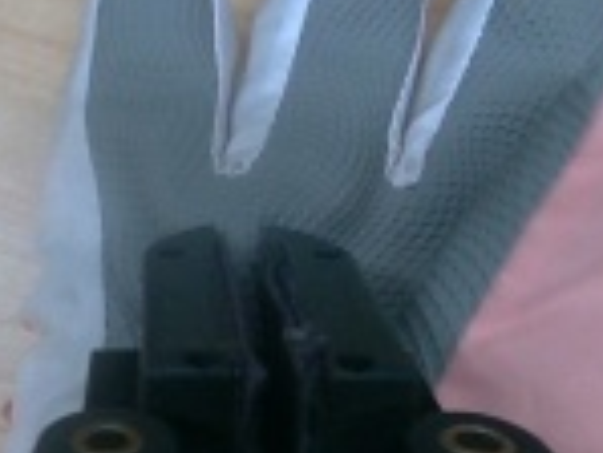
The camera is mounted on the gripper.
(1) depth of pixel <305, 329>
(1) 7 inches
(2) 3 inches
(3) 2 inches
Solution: (2) 3 inches
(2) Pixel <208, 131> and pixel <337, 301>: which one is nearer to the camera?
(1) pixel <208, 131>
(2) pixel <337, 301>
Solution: (2) pixel <337, 301>
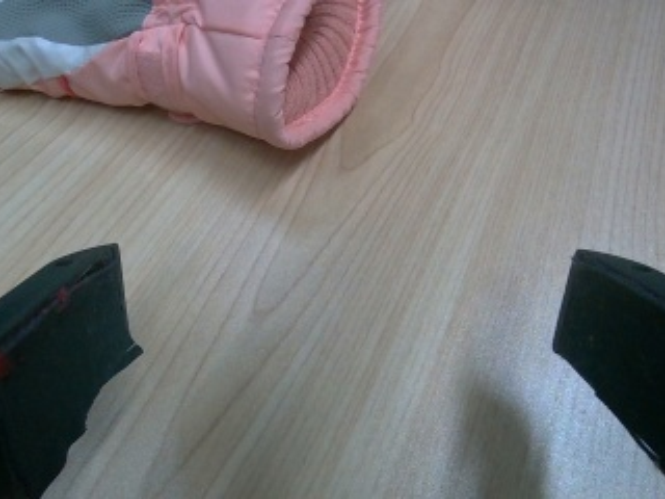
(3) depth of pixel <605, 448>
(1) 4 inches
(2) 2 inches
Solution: (1) 4 inches
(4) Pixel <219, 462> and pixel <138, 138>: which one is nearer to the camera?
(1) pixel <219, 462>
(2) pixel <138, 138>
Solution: (1) pixel <219, 462>
